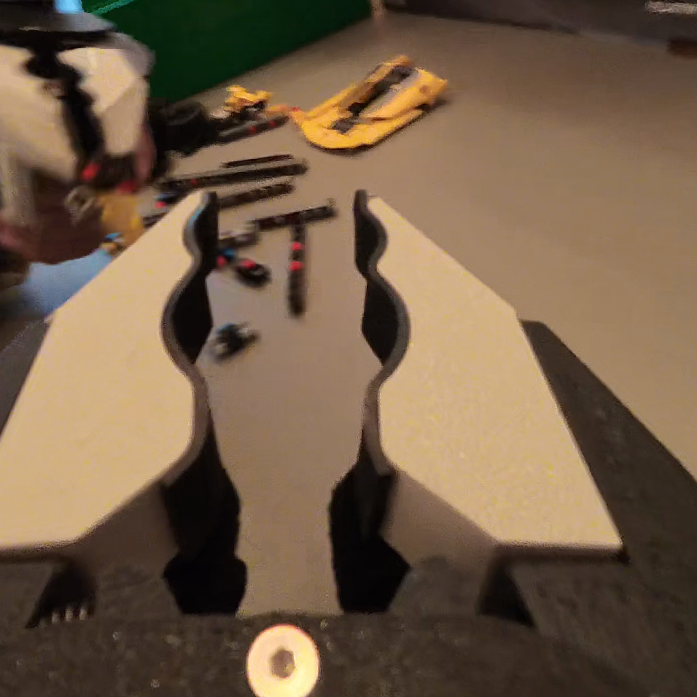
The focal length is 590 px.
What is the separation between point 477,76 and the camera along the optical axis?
0.405 m

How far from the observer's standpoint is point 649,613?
0.065 m

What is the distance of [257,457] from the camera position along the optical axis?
0.233 metres

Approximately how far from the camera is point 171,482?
71mm

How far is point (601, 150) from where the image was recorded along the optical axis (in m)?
0.311

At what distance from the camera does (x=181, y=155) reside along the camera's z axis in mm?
447

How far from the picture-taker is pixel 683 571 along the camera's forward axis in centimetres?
6.8

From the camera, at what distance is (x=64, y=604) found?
0.064m
